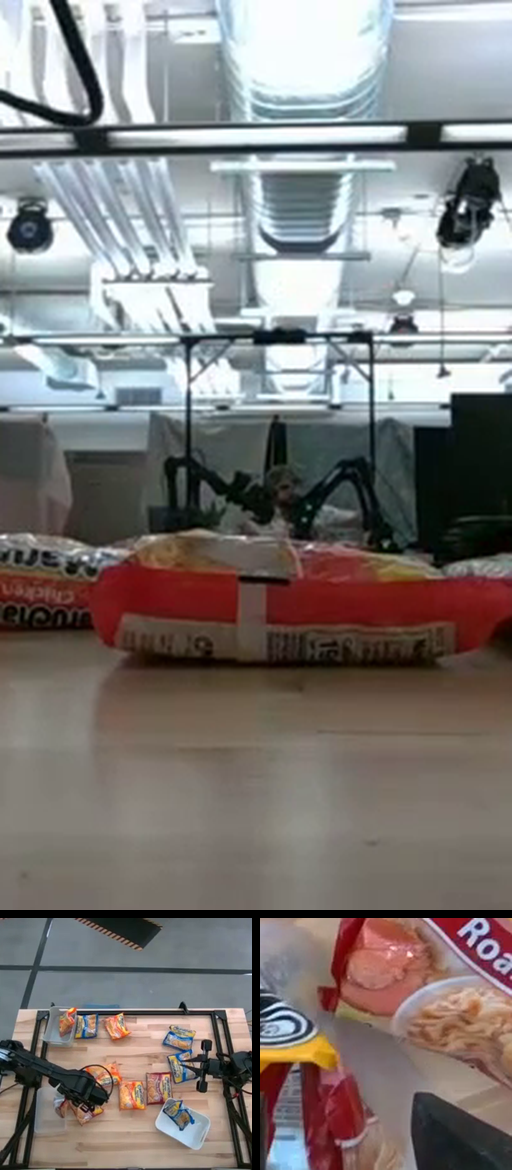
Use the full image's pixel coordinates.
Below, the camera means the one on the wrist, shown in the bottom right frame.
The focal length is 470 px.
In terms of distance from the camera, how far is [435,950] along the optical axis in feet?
0.555

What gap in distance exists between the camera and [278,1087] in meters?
0.122

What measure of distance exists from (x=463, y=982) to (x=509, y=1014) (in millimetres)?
22

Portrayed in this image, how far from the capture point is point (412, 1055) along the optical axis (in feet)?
0.781

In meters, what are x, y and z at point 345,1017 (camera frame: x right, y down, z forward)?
(-0.017, -0.011, 0.195)

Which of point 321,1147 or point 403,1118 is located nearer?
point 321,1147

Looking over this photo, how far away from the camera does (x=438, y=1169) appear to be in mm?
93

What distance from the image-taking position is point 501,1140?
8.6cm

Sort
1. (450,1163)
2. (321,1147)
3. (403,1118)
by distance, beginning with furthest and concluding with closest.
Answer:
(403,1118) > (321,1147) > (450,1163)

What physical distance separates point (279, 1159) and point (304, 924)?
119 mm

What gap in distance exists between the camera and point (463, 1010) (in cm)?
18.1

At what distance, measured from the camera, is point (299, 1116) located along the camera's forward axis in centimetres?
12.2

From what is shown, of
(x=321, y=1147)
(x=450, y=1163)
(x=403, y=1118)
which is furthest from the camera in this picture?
(x=403, y=1118)

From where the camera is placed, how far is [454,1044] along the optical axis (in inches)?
7.63

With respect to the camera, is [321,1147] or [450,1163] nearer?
[450,1163]

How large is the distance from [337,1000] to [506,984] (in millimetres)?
61

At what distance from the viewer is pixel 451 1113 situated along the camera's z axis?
96 millimetres

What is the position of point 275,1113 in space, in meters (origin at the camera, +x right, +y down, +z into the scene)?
(-0.030, 0.019, 0.124)

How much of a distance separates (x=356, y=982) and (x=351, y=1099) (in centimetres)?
6.7

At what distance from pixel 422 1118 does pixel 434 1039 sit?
0.314ft

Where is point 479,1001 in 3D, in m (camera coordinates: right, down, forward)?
(0.032, -0.015, 0.178)

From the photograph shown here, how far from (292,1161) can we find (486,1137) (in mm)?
58
